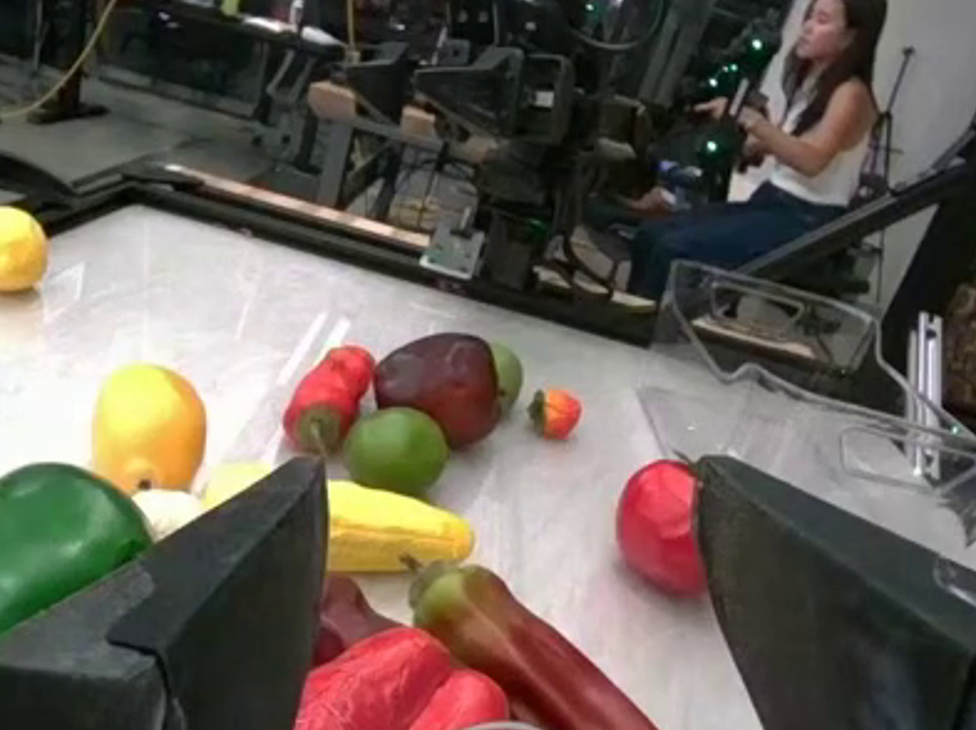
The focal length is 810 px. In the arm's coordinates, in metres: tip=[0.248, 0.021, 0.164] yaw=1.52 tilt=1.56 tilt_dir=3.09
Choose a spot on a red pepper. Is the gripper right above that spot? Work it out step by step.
Red pepper: pixel (510, 646)
Going straight down, the gripper lands: below the picture
Gap right in the picture ≈ 0.051 m
Gap up in the picture ≈ 0.128 m
Picture right, in the arm's axes = (cos(yaw), sin(yaw)) = (cos(1.52), sin(1.52)) = (0.051, 0.999)
Picture up, in the arm's axes = (-sin(yaw), cos(yaw)) = (-0.999, 0.051)
Move = gap right * picture right + gap up * picture up = 0.051 * (0.051, 0.999) + 0.128 * (-0.999, 0.051) = (-0.125, 0.057) m
New position = tip + move = (0.248, 0.021) + (-0.125, 0.057) = (0.123, 0.078) m
Length of the move = sqrt((-0.125)^2 + 0.057^2) = 0.137 m
Lined up (within 0.02 m)? 0.137 >= 0.02, so no
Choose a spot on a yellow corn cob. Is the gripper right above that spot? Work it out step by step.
Yellow corn cob: pixel (388, 525)
Going straight down, the gripper lands: below the picture
Gap right in the picture ≈ 0.005 m
Gap up in the picture ≈ 0.208 m
Picture right, in the arm's axes = (cos(yaw), sin(yaw)) = (cos(1.52), sin(1.52)) = (0.051, 0.999)
Picture up, in the arm's axes = (-sin(yaw), cos(yaw)) = (-0.999, 0.051)
Move = gap right * picture right + gap up * picture up = 0.005 * (0.051, 0.999) + 0.208 * (-0.999, 0.051) = (-0.208, 0.016) m
New position = tip + move = (0.248, 0.021) + (-0.208, 0.016) = (0.040, 0.037) m
Length of the move = sqrt((-0.208)^2 + 0.016^2) = 0.209 m
Lined up (within 0.02 m)? 0.209 >= 0.02, so no
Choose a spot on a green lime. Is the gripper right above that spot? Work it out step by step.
Green lime: pixel (393, 450)
Going straight down, the gripper lands: below the picture
Gap right in the picture ≈ 0.004 m
Gap up in the picture ≈ 0.265 m
Picture right, in the arm's axes = (cos(yaw), sin(yaw)) = (cos(1.52), sin(1.52)) = (0.051, 0.999)
Picture up, in the arm's axes = (-sin(yaw), cos(yaw)) = (-0.999, 0.051)
Move = gap right * picture right + gap up * picture up = 0.004 * (0.051, 0.999) + 0.265 * (-0.999, 0.051) = (-0.265, 0.018) m
New position = tip + move = (0.248, 0.021) + (-0.265, 0.018) = (-0.017, 0.039) m
Length of the move = sqrt((-0.265)^2 + 0.018^2) = 0.266 m
Lined up (within 0.02 m)? 0.266 >= 0.02, so no
